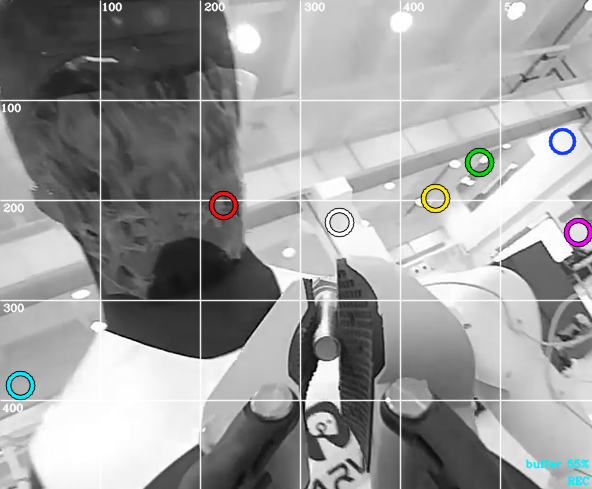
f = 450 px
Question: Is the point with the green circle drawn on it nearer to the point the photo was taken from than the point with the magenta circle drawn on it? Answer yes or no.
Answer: No

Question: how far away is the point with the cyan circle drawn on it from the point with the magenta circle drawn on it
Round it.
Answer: 6.8 metres

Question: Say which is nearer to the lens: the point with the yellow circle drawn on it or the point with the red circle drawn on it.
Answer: The point with the red circle drawn on it

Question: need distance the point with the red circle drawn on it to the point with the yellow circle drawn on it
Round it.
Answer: 6.7 metres

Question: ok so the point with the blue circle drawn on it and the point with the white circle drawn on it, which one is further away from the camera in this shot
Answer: The point with the blue circle drawn on it

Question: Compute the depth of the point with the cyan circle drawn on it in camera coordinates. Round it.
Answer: 5.2 metres

